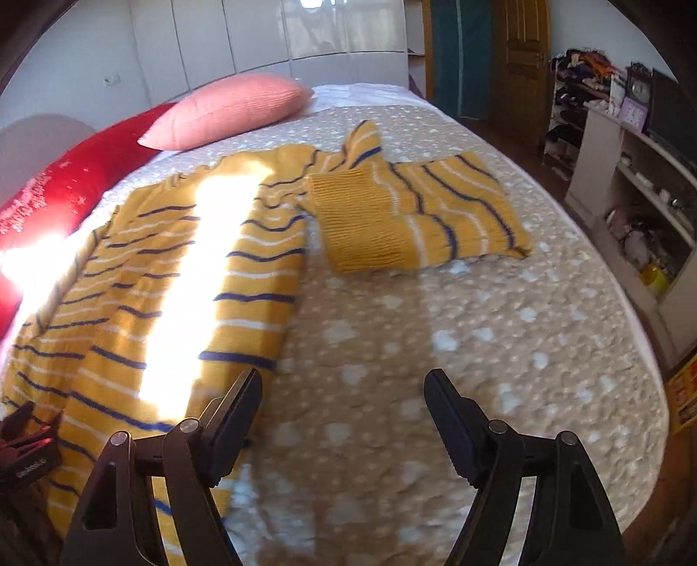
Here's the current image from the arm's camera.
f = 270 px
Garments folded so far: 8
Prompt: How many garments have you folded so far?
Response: I have folded 8 garments so far.

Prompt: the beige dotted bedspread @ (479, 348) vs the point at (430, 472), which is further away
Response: the beige dotted bedspread @ (479, 348)

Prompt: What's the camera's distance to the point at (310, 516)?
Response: 3.5 inches

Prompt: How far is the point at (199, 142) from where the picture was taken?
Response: 19.1 inches

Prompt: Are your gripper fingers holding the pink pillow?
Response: No, the pink pillow is lying out of your grip.

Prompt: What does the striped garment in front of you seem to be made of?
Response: It seems to be made of knitted fabric.

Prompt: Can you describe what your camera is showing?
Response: A yellow sweater with navy and white stripes is spread on a bed with a pale patterned cover, with red and pink pillows to the left, cluttered shelves to the right and black gripper fingers in the foreground.

